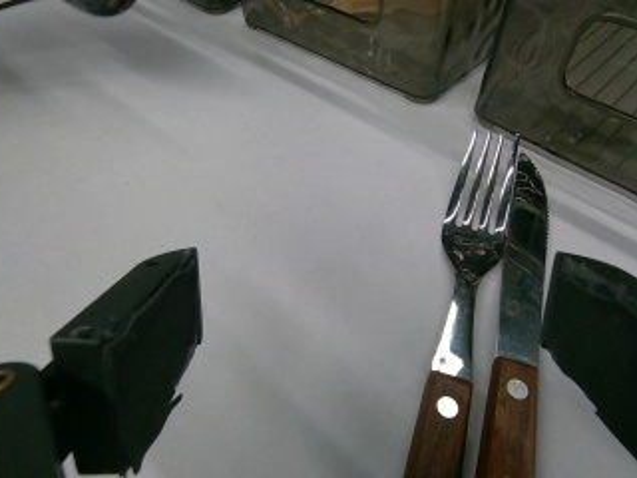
Q: Between pixel [102, 32] and pixel [528, 230], which is further from where the shot was taken?
A: Pixel [102, 32]
Q: What distance separates pixel [578, 419] from the camera?
A: About 4.9 in
Q: what depth is pixel [190, 208] at
A: About 7.3 in
Q: Please report the distance between the lens and pixel [156, 142].
A: About 8.4 in
Q: Need to know the nearer one: pixel [186, 160] or pixel [421, 313].
A: Pixel [421, 313]
Q: I need the actual distance from pixel [528, 230] to pixel [102, 32], not the on-screen one.
A: About 11.6 in
